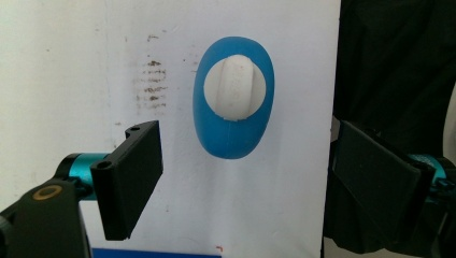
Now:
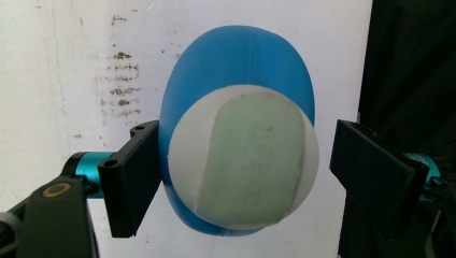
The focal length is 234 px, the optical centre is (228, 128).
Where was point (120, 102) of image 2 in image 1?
[151, 98]
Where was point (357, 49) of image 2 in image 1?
[330, 57]
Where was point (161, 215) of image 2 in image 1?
[179, 188]
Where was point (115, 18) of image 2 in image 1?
[150, 37]
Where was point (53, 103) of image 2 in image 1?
[101, 99]
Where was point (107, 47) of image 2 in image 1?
[143, 57]
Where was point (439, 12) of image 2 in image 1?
[391, 30]
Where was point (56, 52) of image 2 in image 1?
[106, 61]
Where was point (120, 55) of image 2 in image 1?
[153, 63]
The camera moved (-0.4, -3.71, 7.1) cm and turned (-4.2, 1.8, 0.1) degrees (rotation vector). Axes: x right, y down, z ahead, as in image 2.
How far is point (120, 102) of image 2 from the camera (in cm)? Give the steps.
Match in image 1: (151, 98)
Lens distortion: small
With the camera's turn undone = (151, 98) rotated by (4.2, -1.8, -0.1) degrees = (142, 80)
Parallax in x = 142 - 120 = 22 px
Pixels from centre = 142 - 228 = -86 px
Depth = (focal length · move right - pixels from centre · move ahead) / parallax = (234 · (-0.4) - (-86) · 7.1) / 22 = (-93.6 - (-610.6)) / 22 = 517 / 22 = 23.5 cm
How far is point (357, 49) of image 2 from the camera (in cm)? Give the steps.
Match in image 1: (330, 57)
Lens distortion: small
With the camera's turn undone = (330, 57) rotated by (4.2, -1.8, -0.1) degrees = (324, 39)
Parallax in x = 324 - 357 = -33 px
Pixels from centre = 324 - 228 = 96 px
Depth = (focal length · move right - pixels from centre · move ahead) / parallax = (234 · (-0.4) - 96 · 7.1) / (-33) = (-93.6 - 681.6) / (-33) = -775.2 / (-33) = 23.5 cm
